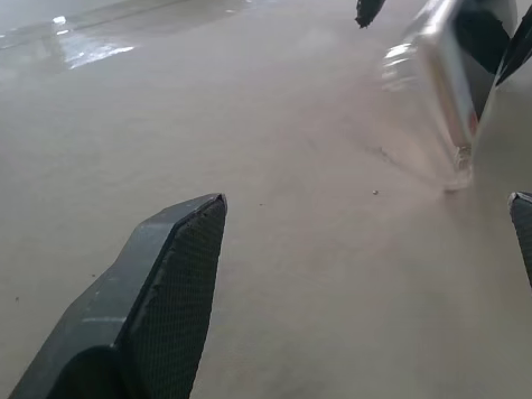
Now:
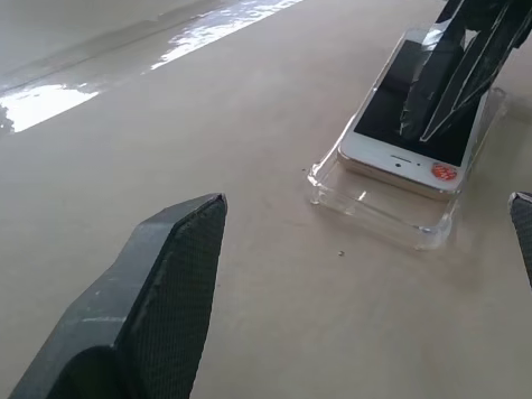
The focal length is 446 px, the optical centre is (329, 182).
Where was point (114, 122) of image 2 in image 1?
[170, 65]
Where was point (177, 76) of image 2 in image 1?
[232, 31]
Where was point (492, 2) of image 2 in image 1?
moved
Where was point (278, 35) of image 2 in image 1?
[333, 3]
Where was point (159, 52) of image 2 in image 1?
[218, 8]
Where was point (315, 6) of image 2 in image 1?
out of view
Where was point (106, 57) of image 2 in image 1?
[170, 8]
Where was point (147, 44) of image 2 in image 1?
[208, 0]
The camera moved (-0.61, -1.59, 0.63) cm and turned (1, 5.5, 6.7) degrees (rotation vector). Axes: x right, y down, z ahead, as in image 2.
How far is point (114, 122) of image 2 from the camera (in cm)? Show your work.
In image 1: (170, 65)
Lens distortion: small
With the camera's turn undone = (170, 65) rotated by (-1, -5.5, -6.7) degrees = (108, 91)
Parallax in y = 91 - 122 = -31 px
Pixels from centre = 91 - 182 = -91 px
Depth = (focal length * move down - pixels from centre * move ahead) / parallax = (446 * (-1.59) - (-91) * 0.63) / (-31) = (-709.14 - (-57.33)) / (-31) = -651.81 / (-31) = 21.0 cm
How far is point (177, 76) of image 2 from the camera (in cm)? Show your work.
In image 1: (232, 31)
Lens distortion: small
With the camera's turn undone = (232, 31) rotated by (-1, -5.5, -6.7) degrees = (170, 51)
Parallax in y = 51 - 76 = -25 px
Pixels from centre = 51 - 182 = -131 px
Depth = (focal length * move down - pixels from centre * move ahead) / parallax = (446 * (-1.59) - (-131) * 0.63) / (-25) = (-709.14 - (-82.53)) / (-25) = -626.61 / (-25) = 25.1 cm
